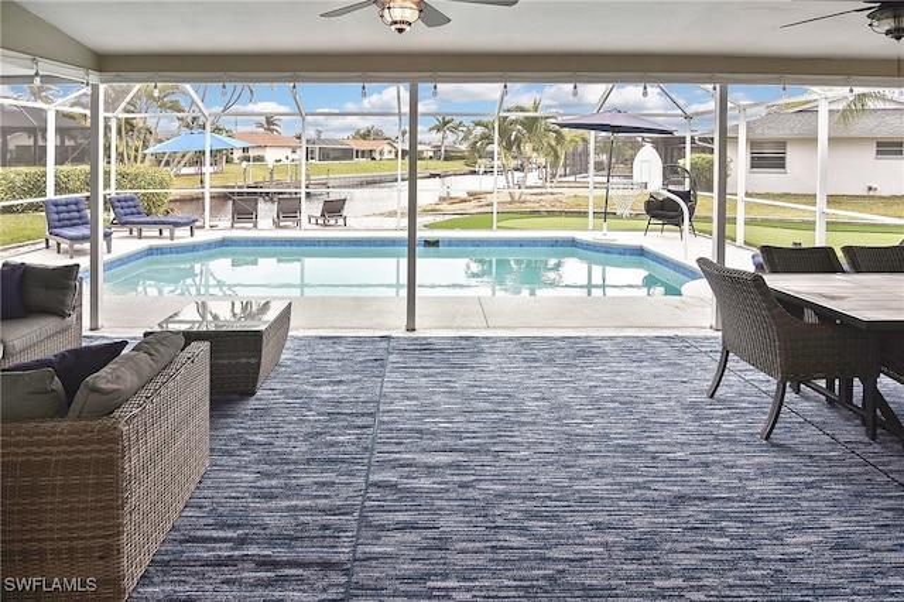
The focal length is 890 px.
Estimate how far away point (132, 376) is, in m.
2.79
